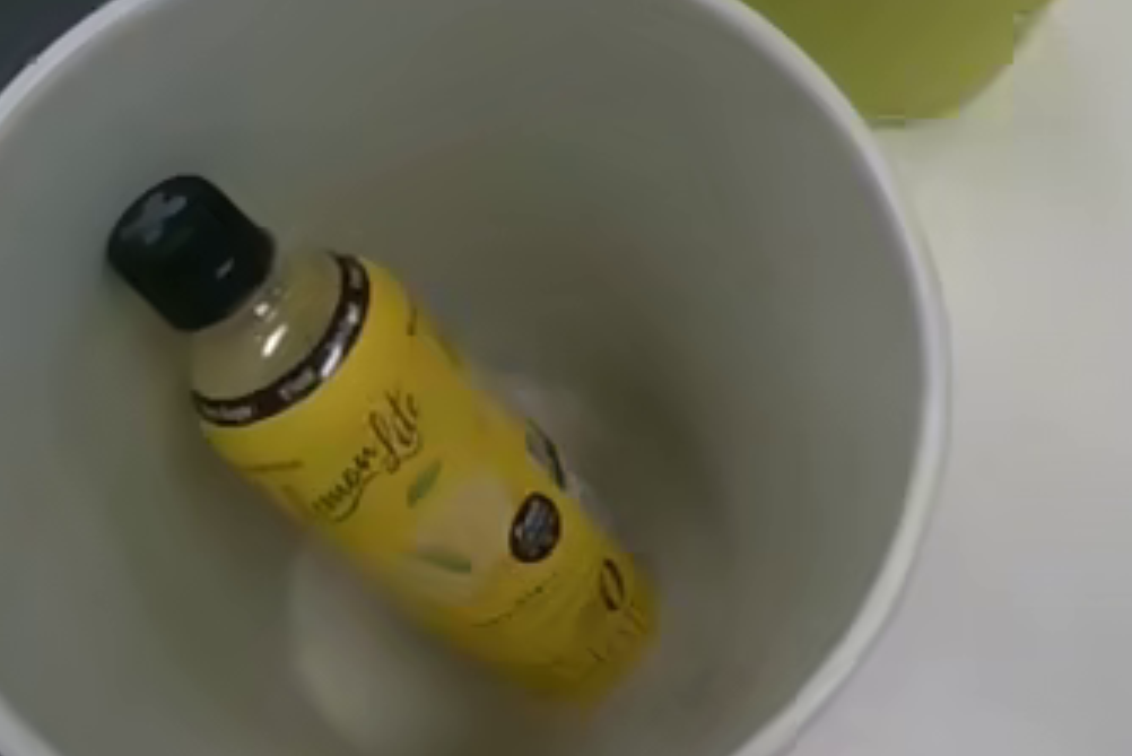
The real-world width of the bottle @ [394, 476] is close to 5.7 cm.
